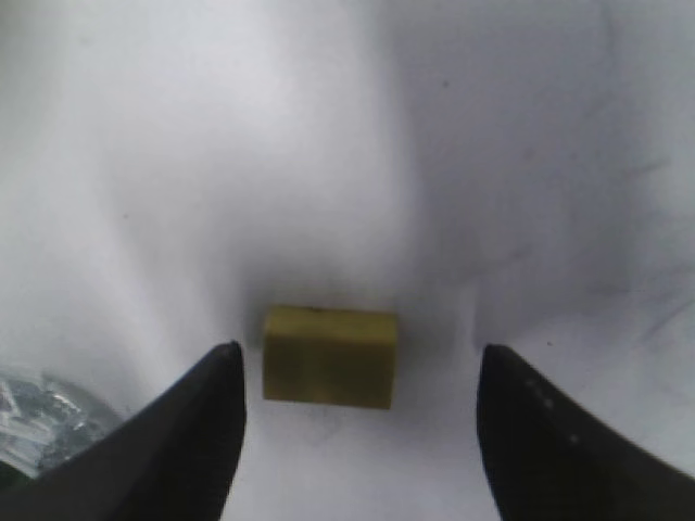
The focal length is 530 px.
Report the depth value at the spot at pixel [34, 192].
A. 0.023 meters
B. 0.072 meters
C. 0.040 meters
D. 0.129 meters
D
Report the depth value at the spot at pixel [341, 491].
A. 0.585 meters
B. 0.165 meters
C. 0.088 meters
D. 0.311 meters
B
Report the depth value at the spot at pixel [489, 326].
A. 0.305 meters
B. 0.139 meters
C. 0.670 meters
B
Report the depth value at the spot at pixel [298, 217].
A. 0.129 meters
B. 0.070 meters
A
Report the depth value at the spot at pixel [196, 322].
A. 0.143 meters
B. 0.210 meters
A
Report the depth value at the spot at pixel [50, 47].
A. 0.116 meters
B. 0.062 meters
A
